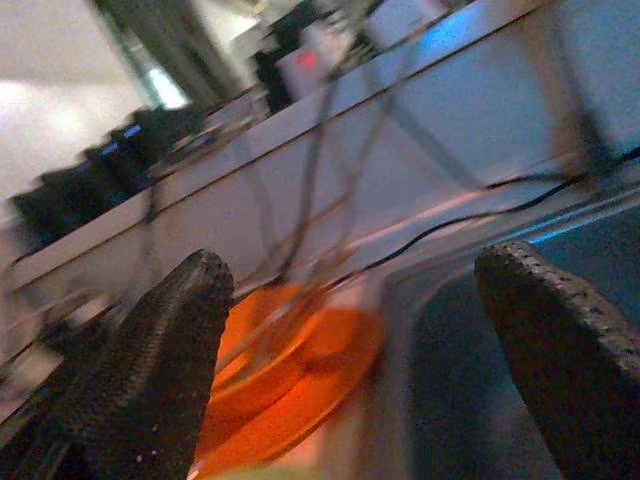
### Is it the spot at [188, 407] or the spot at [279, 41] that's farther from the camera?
The spot at [279, 41]

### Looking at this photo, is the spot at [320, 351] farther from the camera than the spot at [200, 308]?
Yes

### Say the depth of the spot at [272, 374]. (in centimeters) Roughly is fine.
35 centimeters

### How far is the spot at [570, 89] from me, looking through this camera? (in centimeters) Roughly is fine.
41 centimeters

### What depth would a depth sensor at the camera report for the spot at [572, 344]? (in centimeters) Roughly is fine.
7 centimeters

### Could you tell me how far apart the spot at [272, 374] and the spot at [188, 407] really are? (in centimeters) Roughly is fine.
29 centimeters

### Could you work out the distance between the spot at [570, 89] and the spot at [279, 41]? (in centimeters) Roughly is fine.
36 centimeters

